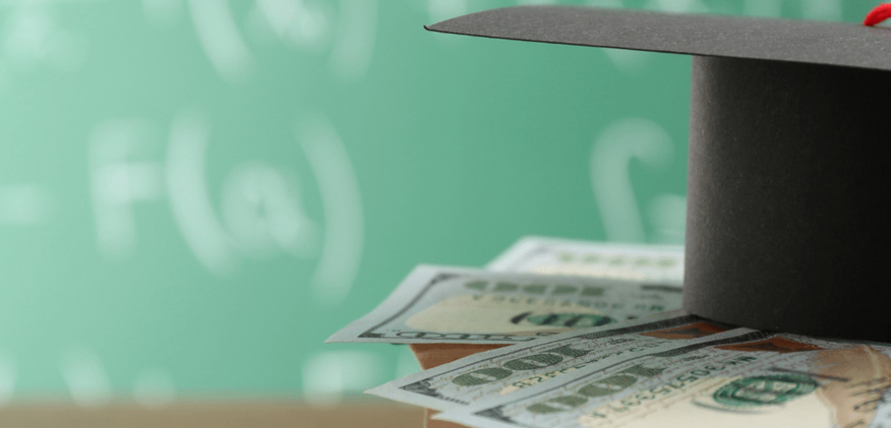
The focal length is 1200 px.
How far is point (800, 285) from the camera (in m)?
0.199
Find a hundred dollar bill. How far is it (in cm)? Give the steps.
Pixel: (546, 361)
Opposite edges: (372, 393), (729, 326)
Span in the image = sqrt((729 - 372)^2 + (393 - 326)^2) = 363 px
Actual span: about 5.8 cm
Distance = focal length * actual span / span in the image = 1200 * 5.8 / 363 = 19.2 cm
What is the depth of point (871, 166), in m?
0.191
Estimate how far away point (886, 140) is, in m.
0.189
